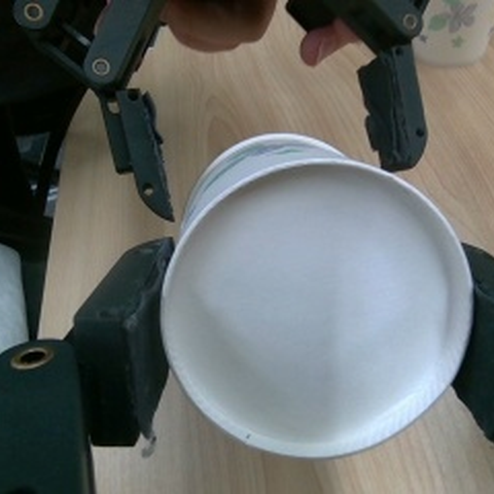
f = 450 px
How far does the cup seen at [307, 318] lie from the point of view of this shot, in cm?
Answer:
approx. 8.1 cm
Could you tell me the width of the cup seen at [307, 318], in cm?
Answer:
approx. 5.5 cm
